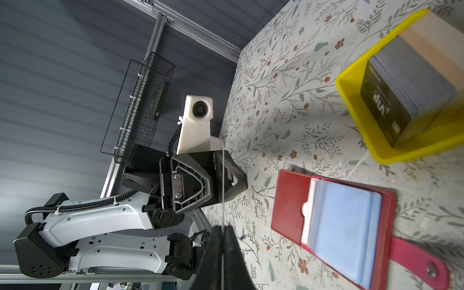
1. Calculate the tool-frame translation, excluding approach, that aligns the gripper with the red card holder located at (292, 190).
Right 0.114 m, down 0.106 m
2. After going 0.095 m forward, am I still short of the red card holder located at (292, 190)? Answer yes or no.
Yes
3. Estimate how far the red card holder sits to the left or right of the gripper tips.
Right 0.114 m
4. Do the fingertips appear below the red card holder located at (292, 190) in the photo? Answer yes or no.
Yes
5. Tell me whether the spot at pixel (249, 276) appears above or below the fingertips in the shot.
Below
